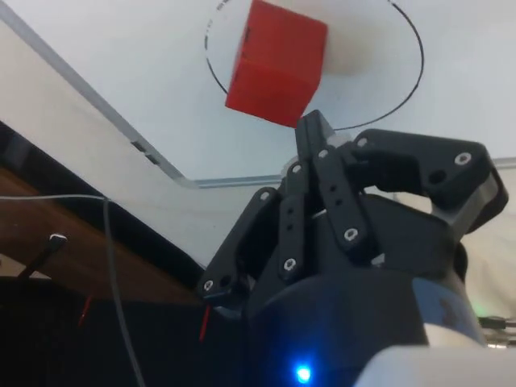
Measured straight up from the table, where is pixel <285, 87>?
It's 5.0 cm up.
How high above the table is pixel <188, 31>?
It's 0.0 cm up.
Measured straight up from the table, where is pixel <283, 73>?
Its height is 4.8 cm.
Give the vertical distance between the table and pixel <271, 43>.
It's 3.1 cm up.
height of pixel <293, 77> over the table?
It's 4.9 cm up.
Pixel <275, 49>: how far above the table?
Its height is 3.4 cm.
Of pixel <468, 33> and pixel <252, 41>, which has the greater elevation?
It's pixel <252, 41>.
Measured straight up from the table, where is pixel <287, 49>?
It's 3.1 cm up.
